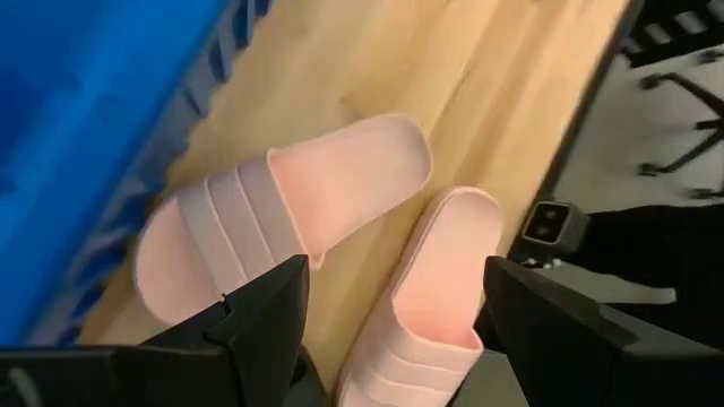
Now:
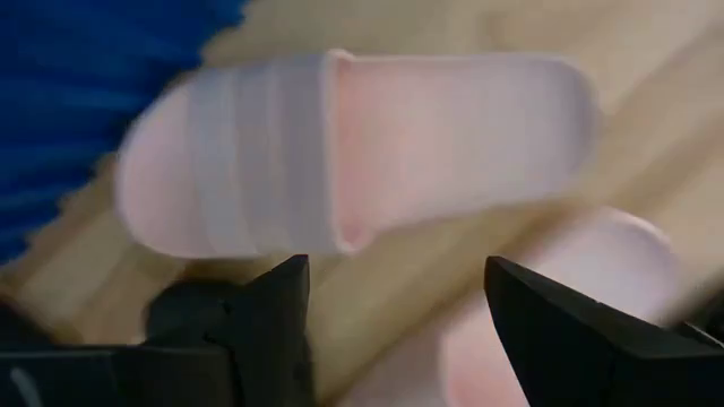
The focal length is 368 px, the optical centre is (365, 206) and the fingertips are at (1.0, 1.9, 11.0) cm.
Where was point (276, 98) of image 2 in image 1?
[244, 192]
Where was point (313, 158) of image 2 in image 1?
[281, 220]
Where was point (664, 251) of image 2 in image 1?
[491, 205]
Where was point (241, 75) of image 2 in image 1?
[210, 185]
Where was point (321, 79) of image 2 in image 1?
[270, 171]
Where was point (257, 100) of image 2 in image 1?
[231, 197]
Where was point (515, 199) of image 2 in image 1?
[400, 201]
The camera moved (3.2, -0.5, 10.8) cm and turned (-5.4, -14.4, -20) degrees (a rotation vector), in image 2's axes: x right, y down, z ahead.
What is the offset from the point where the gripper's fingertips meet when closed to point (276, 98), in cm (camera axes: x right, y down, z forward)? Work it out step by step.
Same point in image 1: (244, 192)
Lens distortion: small
Corrected for the turn = (244, 192) rotated by (5.4, 14.4, 20) degrees = (355, 135)
Shift in x = 355 − 276 = 79 px
Pixels from centre = 355 − 365 = -10 px
Depth = (focal length × move right − pixels from centre × move ahead) / shift = (368 × 3.2 − (-10) × 10.8) / 79 = (1177.6 − (-108)) / 79 = 1285.6 / 79 = 16.3 cm
Right of the camera = (x − centre x) × depth / focal length = (276 − 365) × 16.3 / 368 = -3.9 cm
Down from the camera = (y − centre y) × depth / focal length = (98 − 206) × 16.3 / 368 = -4.8 cm
From the fingertips = (right, down, depth) − fingertips = (-3.9, -4.8, 16.3) − (1.0, 1.9, 11.0) = (-4.9, -6.7, 5.3) cm
Between the fingers? no
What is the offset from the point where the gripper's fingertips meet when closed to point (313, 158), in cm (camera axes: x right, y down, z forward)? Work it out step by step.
Same point in image 1: (281, 220)
Lens distortion: small
Corrected for the turn = (281, 220) rotated by (5.4, 14.4, 20) degrees = (379, 173)
Shift in x = 379 − 313 = 66 px
Pixels from centre = 379 − 365 = 14 px
Depth = (focal length × move right − pixels from centre × move ahead) / shift = (368 × 3.2 − 14 × 10.8) / 66 = (1177.6 − 151.2) / 66 = 1026.4 / 66 = 15.6 cm
Right of the camera = (x − centre x) × depth / focal length = (313 − 365) × 15.6 / 368 = -2.2 cm
Down from the camera = (y − centre y) × depth / focal length = (158 − 206) × 15.6 / 368 = -2.0 cm
From the fingertips = (right, down, depth) − fingertips = (-2.2, -2.0, 15.6) − (1.0, 1.9, 11.0) = (-3.2, -3.9, 4.6) cm
Between the fingers? no
